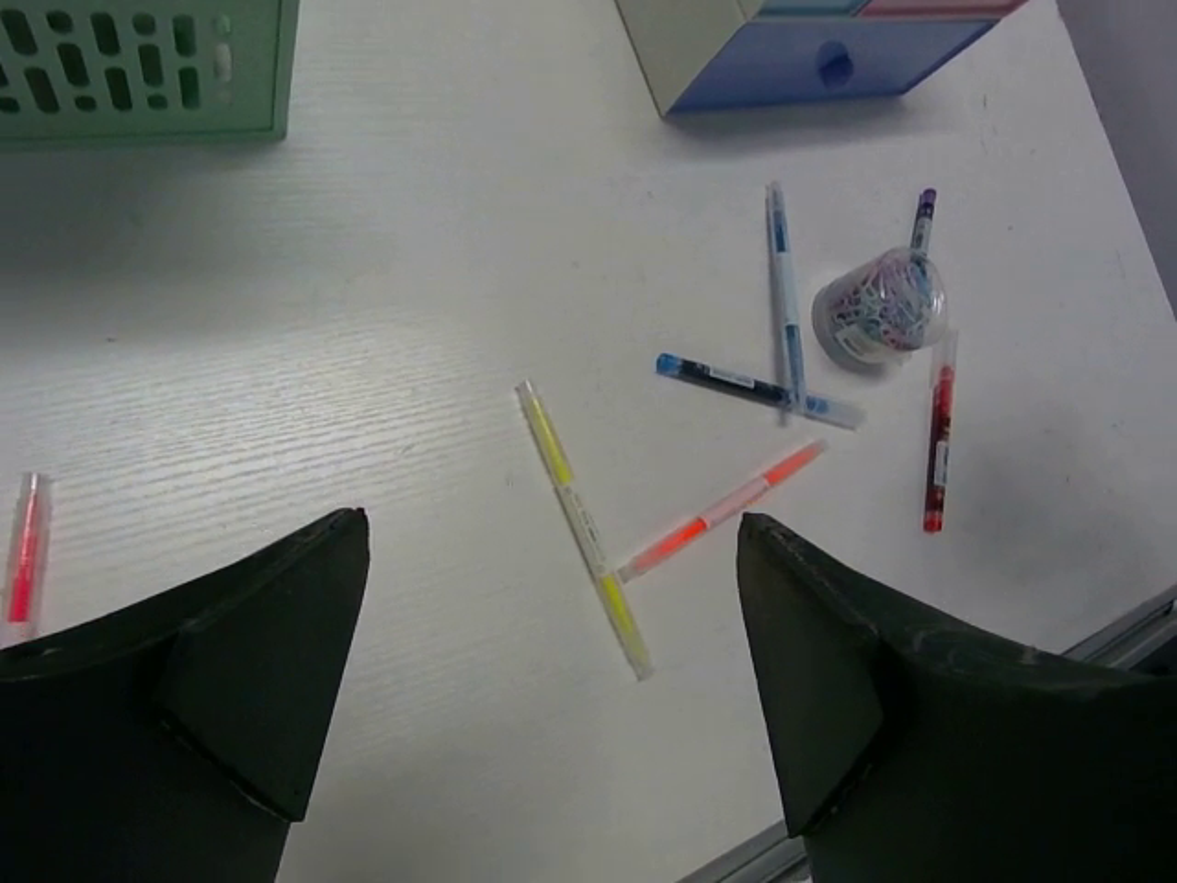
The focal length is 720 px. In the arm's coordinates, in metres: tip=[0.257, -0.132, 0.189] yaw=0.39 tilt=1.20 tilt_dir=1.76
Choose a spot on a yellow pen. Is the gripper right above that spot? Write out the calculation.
Yellow pen: at (580, 523)
Where the gripper would land: (377, 588)
Gap right in the image ≈ 0.092 m
Gap up in the image ≈ 0.034 m
Image right, in the arm's axes = (cos(yaw), sin(yaw)) = (cos(0.39), sin(0.39)) = (0.925, 0.380)
Image up, in the arm's axes = (-sin(yaw), cos(yaw)) = (-0.380, 0.925)
Move = gap right × image right + gap up × image up = 0.092 × (0.925, 0.380) + 0.034 × (-0.380, 0.925) = (0.072, 0.066) m
Target = tip + move = (0.257, -0.132) + (0.072, 0.066) = (0.329, -0.066) m
Length of the move = √(0.072² + 0.066²) = 0.098 m
Lined up (within 0.02 m)? 0.098 ≥ 0.02, so no
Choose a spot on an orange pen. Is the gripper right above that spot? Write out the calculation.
Orange pen: at (719, 516)
Where the gripper would land: (377, 588)
Gap right in the image ≈ 0.173 m
Gap up in the image ≈ 0.043 m
Image right, in the arm's axes = (cos(yaw), sin(yaw)) = (cos(0.39), sin(0.39)) = (0.925, 0.380)
Image up, in the arm's axes = (-sin(yaw), cos(yaw)) = (-0.380, 0.925)
Move = gap right × image right + gap up × image up = 0.173 × (0.925, 0.380) + 0.043 × (-0.380, 0.925) = (0.144, 0.106) m
Target = tip + move = (0.257, -0.132) + (0.144, 0.106) = (0.401, -0.026) m
Length of the move = √(0.144² + 0.106²) = 0.179 m
Lined up (within 0.02 m)? 0.179 ≥ 0.02, so no
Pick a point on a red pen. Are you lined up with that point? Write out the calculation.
Red pen: at (940, 451)
Where the gripper would land: (377, 588)
Gap right in the image ≈ 0.344 m
Gap up in the image ≈ 0.097 m
Image right, in the arm's axes = (cos(yaw), sin(yaw)) = (cos(0.39), sin(0.39)) = (0.925, 0.380)
Image up, in the arm's axes = (-sin(yaw), cos(yaw)) = (-0.380, 0.925)
Move = gap right × image right + gap up × image up = 0.344 × (0.925, 0.380) + 0.097 × (-0.380, 0.925) = (0.281, 0.220) m
Target = tip + move = (0.257, -0.132) + (0.281, 0.220) = (0.538, 0.088) m
Length of the move = √(0.281² + 0.220²) = 0.357 m
Lined up (within 0.02 m)? 0.357 ≥ 0.02, so no
